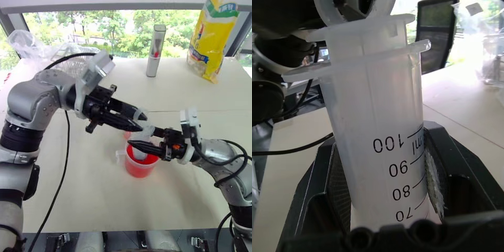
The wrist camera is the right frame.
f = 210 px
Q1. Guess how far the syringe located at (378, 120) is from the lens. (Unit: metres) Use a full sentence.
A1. The syringe located at (378, 120) lies at roughly 0.068 metres from the camera.

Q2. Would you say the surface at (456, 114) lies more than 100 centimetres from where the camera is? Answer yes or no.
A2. no

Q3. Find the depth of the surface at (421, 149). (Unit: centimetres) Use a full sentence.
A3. The camera is separated from the surface at (421, 149) by 8.0 centimetres.

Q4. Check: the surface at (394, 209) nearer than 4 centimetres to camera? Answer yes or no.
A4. no

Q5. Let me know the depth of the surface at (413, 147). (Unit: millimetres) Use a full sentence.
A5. Relative to the camera, the surface at (413, 147) sits at a depth of 76 millimetres.

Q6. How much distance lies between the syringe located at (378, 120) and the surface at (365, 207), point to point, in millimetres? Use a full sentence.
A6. The vector from the syringe located at (378, 120) to the surface at (365, 207) has a length of 36 millimetres.

